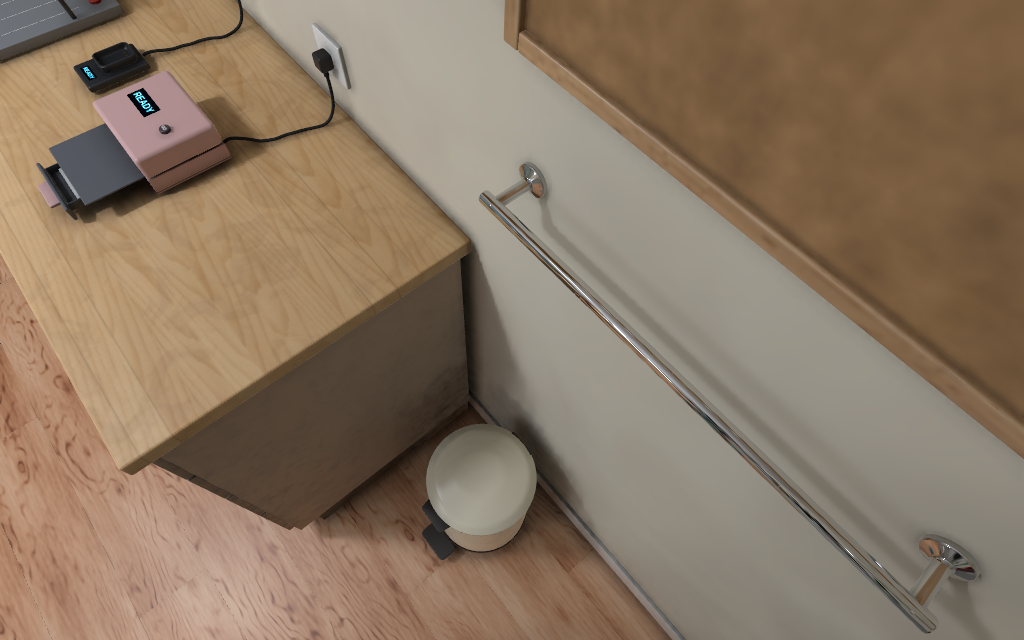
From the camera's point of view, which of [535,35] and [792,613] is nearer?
[535,35]

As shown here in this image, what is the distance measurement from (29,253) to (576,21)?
3.184 ft

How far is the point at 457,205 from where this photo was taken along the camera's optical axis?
956 millimetres

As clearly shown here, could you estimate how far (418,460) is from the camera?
1.661m

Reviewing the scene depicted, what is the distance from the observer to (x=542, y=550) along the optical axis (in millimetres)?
1561

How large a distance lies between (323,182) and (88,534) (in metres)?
1.247

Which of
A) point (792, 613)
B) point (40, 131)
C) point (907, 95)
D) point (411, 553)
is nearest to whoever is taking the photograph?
point (907, 95)

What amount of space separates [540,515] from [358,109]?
45.08 inches

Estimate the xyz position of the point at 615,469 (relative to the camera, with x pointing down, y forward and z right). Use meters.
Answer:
(0.287, 1.097, 0.199)

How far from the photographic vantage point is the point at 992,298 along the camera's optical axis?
34.6cm

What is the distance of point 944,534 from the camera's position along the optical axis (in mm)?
512

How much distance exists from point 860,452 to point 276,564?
1.463m

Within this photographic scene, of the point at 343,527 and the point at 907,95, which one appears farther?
the point at 343,527

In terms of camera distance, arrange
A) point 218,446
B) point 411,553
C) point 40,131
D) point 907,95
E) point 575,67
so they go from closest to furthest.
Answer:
point 907,95
point 575,67
point 218,446
point 40,131
point 411,553

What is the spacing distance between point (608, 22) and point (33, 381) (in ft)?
6.642

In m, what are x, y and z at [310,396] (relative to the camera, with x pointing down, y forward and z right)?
(0.135, 1.006, -0.355)

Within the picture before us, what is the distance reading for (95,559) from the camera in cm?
150.3

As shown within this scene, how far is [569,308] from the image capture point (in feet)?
2.779

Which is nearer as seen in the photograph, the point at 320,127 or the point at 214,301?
the point at 214,301

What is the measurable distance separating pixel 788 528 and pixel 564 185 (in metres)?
0.510

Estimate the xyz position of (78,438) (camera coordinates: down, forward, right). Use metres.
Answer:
(0.342, 1.649, -1.252)

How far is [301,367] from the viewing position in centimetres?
91.9

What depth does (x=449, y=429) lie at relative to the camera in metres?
1.711
